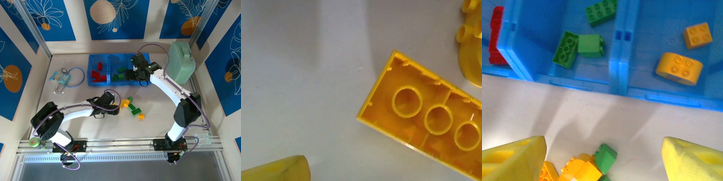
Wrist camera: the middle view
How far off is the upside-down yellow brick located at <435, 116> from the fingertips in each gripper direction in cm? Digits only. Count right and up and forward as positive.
1.7, 1.2, 1.8
